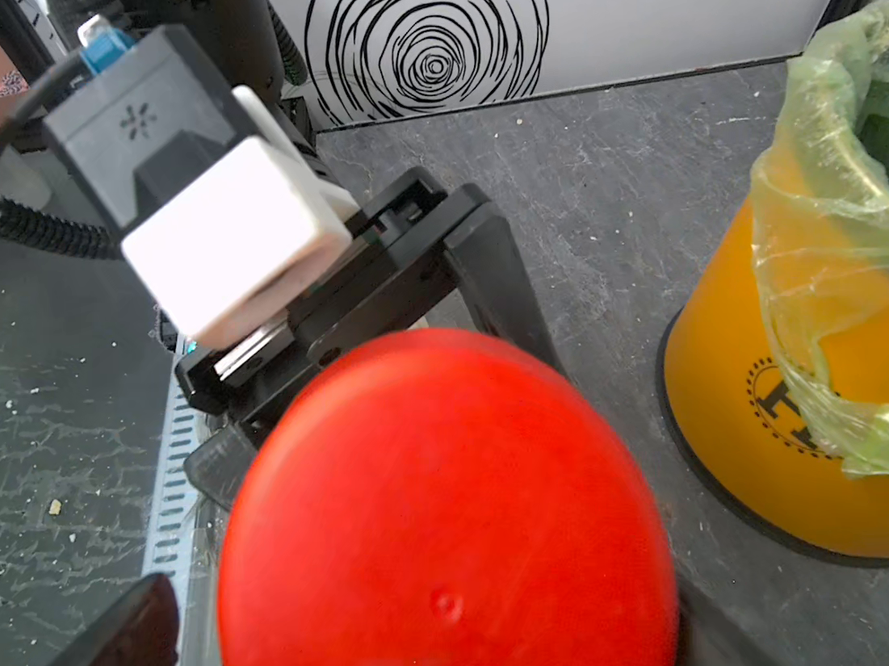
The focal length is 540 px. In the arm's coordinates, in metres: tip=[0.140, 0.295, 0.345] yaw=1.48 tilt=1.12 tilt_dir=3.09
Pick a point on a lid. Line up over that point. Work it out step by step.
Lid: pixel (446, 553)
Spot straight below the gripper: (416, 595)
Gap right in the image ≈ 0.007 m
Gap up in the image ≈ 0.000 m
Image right, in the arm's axes = (cos(yaw), sin(yaw)) = (cos(1.48), sin(1.48)) = (0.091, 0.996)
Image up, in the arm's axes = (-sin(yaw), cos(yaw)) = (-0.996, 0.091)
Move = gap right × image right + gap up × image up = 0.007 × (0.091, 0.996) + 0.000 × (-0.996, 0.091) = (0.001, 0.007) m
Target = tip + move = (0.140, 0.295) + (0.001, 0.007) = (0.141, 0.302) m
Distance to move = √(0.001² + 0.007²) = 0.007 m
Lined up before moving (within 0.02 m)? 0.007 < 0.02, so yes
